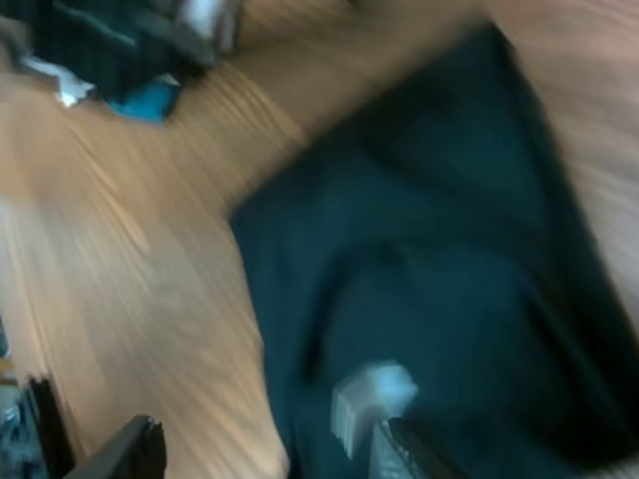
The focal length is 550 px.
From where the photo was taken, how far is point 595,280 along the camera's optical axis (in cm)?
23.9

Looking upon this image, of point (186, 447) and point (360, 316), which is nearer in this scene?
point (360, 316)

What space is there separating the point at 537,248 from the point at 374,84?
0.141 m

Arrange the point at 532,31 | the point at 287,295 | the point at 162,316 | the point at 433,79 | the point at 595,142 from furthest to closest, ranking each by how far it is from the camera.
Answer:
the point at 162,316 → the point at 287,295 → the point at 433,79 → the point at 532,31 → the point at 595,142

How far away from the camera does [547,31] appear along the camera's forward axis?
0.272m

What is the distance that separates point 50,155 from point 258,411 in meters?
0.463

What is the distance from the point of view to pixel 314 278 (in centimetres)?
31.7

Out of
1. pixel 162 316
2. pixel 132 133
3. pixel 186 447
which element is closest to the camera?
pixel 186 447

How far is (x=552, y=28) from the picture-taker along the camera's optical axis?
271 millimetres

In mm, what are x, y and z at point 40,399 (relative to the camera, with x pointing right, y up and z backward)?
(-273, -157, -513)

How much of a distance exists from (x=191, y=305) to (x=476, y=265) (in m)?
0.226

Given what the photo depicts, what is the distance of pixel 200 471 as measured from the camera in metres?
0.370

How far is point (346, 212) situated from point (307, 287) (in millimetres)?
48

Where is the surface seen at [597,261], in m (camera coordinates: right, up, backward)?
(0.114, -0.009, -0.240)

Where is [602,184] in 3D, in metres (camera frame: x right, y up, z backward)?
(0.118, 0.023, -0.244)

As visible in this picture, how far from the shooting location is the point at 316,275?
12.46 inches

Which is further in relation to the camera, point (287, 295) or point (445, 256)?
point (287, 295)

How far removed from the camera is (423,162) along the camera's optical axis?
0.975ft

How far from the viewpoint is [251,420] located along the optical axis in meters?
0.348

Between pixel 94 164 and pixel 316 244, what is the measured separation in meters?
0.339

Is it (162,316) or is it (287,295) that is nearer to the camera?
(287,295)

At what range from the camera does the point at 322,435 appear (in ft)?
0.983

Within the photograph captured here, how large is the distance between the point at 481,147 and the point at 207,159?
0.736 ft
